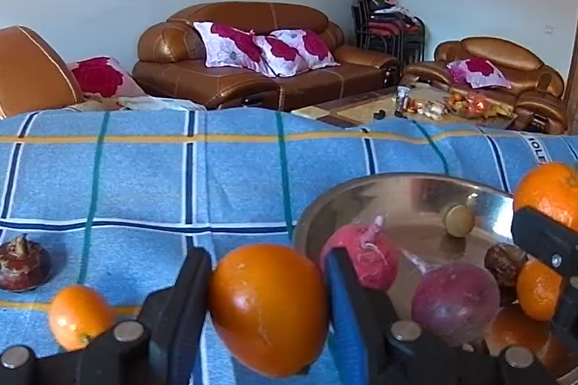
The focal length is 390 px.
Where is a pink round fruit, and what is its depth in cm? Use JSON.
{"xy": [373, 258], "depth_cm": 20.6}
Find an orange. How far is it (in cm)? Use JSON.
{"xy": [265, 292], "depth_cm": 9.9}
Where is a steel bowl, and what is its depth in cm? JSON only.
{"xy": [412, 204], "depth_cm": 31.7}
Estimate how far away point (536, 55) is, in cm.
317.4
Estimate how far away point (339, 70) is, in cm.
295.8
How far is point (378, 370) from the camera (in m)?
0.07
